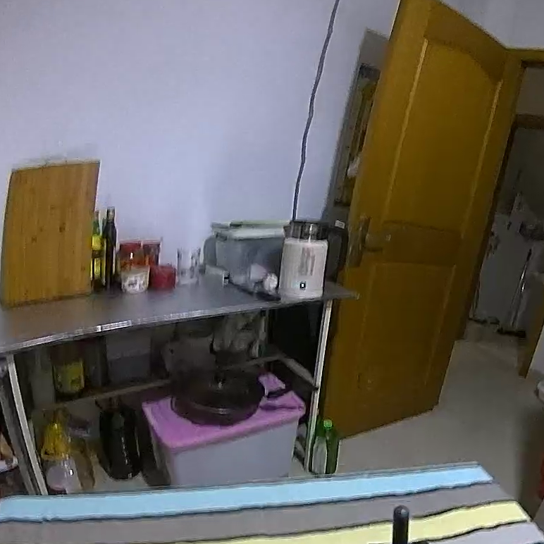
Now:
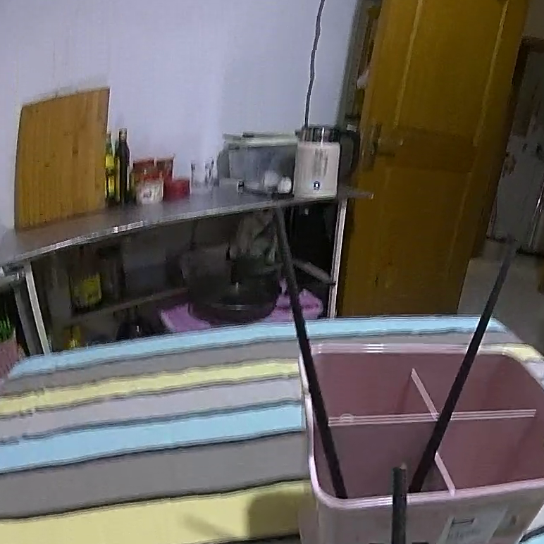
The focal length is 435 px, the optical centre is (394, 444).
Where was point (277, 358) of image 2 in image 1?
[266, 535]
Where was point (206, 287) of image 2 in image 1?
[189, 381]
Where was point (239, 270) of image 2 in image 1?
[223, 366]
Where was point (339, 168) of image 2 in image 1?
[326, 266]
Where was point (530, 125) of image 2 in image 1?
[515, 203]
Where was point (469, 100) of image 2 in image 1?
[458, 189]
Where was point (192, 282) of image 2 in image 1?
[176, 376]
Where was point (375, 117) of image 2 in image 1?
[364, 211]
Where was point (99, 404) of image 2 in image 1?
out of view
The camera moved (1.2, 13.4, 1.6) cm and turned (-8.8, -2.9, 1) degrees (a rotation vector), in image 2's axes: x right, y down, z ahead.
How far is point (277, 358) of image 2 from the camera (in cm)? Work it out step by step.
Match in image 1: (266, 535)
Lens distortion: too large to triangulate
Depth ≈ 49.7 cm
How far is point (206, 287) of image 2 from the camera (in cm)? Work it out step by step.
Match in image 1: (189, 381)
Lens distortion: too large to triangulate
Depth ≈ 131.3 cm
